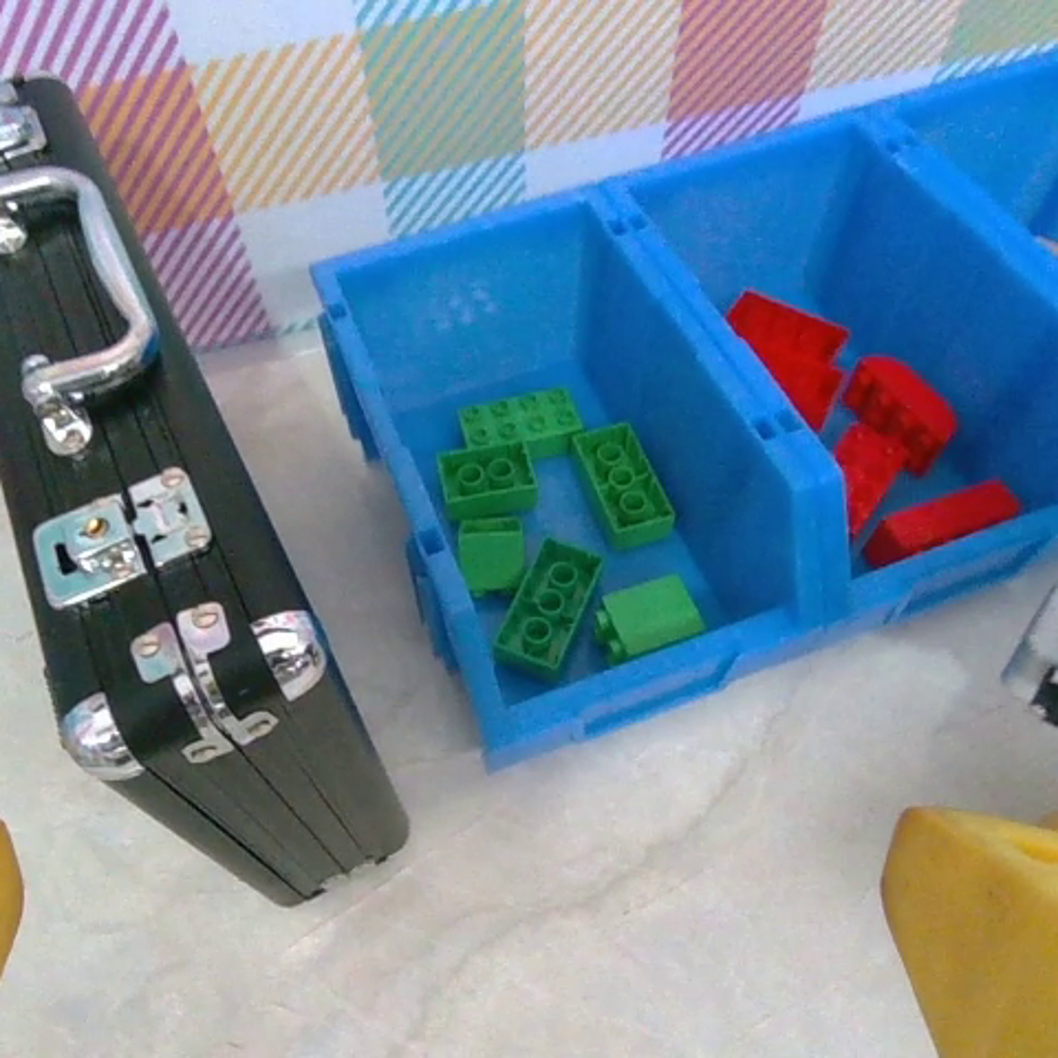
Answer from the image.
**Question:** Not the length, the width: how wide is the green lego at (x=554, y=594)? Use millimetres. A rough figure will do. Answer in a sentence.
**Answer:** The physical width of the green lego at (x=554, y=594) comes out to 33 mm.

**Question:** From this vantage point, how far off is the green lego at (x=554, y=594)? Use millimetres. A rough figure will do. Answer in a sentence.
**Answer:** The camera sees the green lego at (x=554, y=594) at a depth of 411 mm.

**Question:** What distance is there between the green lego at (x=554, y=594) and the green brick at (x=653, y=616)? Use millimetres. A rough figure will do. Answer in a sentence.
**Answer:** The direct distance between the green lego at (x=554, y=594) and the green brick at (x=653, y=616) works out to 48 mm.

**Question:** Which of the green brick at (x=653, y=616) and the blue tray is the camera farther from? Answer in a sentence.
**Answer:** Between the green brick at (x=653, y=616) and the blue tray, the more distant from the lens is the blue tray.

